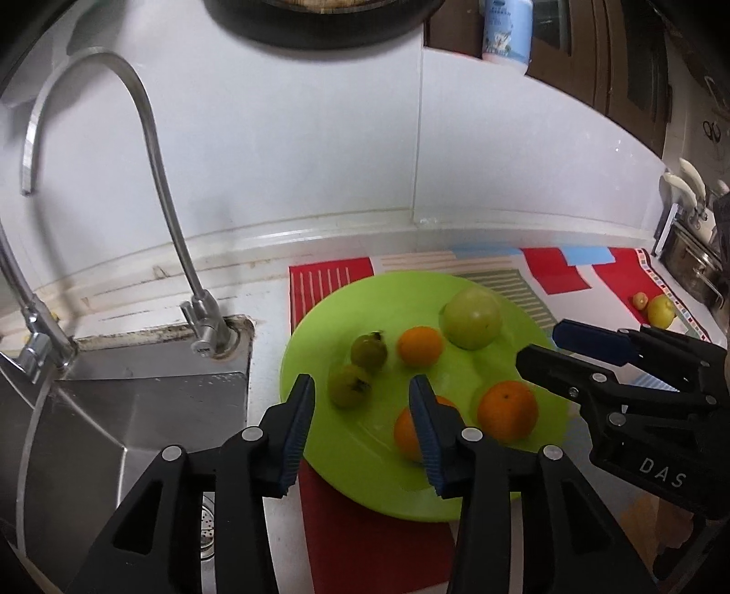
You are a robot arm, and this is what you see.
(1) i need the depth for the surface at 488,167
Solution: 27.8 cm
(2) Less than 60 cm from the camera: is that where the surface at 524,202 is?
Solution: yes
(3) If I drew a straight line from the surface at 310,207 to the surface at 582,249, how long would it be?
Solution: 42.9 cm
